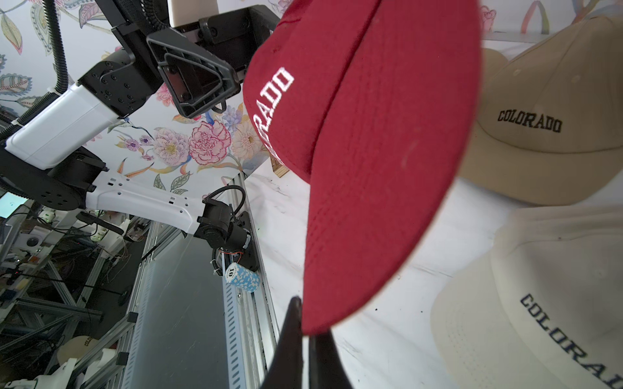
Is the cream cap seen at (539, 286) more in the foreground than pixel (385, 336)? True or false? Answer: true
